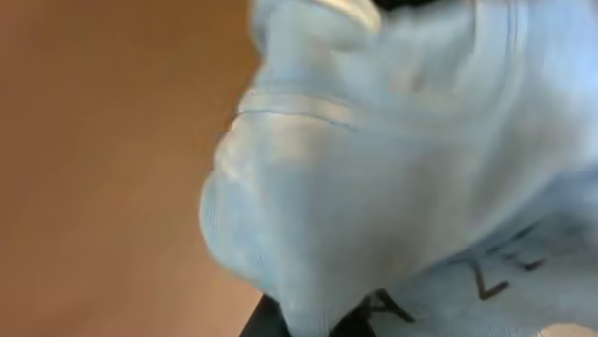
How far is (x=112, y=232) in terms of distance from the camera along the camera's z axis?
23.7cm

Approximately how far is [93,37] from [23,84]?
0.188 ft

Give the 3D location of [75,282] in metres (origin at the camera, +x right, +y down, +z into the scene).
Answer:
(-0.131, 0.067, 0.235)

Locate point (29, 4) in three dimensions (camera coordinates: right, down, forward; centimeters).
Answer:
(-19.2, -11.7, 28.0)

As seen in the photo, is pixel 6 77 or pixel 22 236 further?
pixel 6 77

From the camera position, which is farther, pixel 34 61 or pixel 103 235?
pixel 34 61

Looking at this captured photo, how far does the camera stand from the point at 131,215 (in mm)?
237

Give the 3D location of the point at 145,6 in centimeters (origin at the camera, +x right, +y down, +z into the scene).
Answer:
(-10.3, -10.9, 26.4)

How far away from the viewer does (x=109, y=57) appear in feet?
0.854

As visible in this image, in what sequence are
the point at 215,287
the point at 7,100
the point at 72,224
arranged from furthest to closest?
the point at 7,100 → the point at 72,224 → the point at 215,287

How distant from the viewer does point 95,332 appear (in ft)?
0.745

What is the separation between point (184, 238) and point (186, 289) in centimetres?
2.8

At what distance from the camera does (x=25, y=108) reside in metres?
0.264

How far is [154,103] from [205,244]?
0.311ft

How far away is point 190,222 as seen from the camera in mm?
230

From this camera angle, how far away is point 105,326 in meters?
0.227

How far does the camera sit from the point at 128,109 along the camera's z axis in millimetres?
251

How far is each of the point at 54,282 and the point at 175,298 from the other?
7.7 centimetres

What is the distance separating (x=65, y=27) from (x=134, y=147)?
0.107 metres

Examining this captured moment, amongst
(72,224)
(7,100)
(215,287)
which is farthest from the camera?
(7,100)

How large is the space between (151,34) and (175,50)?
22mm

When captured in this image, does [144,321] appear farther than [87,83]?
No

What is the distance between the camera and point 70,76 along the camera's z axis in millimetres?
263
